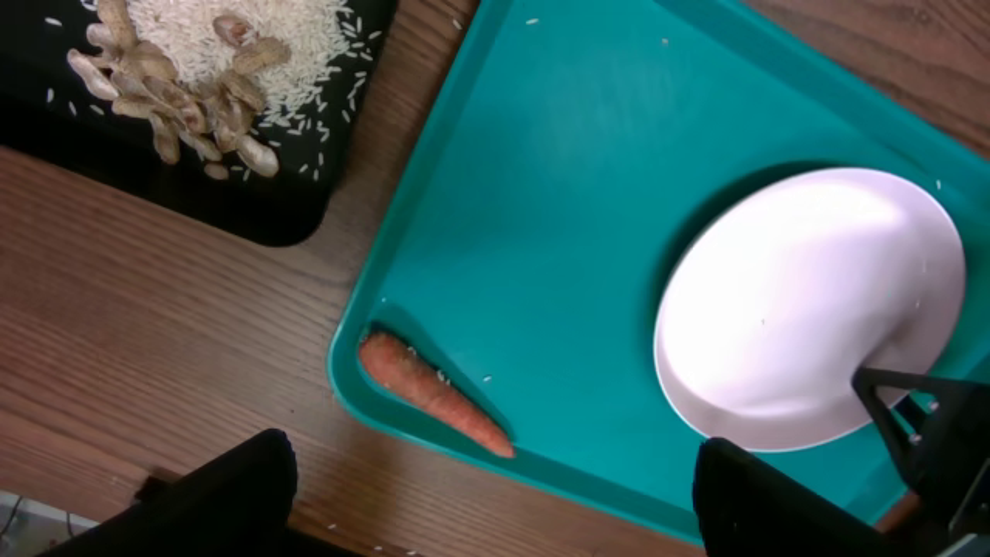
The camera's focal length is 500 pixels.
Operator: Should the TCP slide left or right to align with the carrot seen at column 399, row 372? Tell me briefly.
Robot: Should be left.
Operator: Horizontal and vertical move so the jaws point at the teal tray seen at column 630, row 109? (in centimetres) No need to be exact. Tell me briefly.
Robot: Jog 7 centimetres to the right and 4 centimetres up.
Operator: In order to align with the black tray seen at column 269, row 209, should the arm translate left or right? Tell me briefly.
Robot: My answer: left.
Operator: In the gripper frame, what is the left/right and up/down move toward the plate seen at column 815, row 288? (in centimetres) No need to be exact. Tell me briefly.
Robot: Move 20 centimetres to the right and 7 centimetres down.
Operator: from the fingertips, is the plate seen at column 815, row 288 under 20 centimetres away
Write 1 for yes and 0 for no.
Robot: 0
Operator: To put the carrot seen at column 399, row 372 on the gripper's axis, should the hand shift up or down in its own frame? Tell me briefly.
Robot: You'd move down.
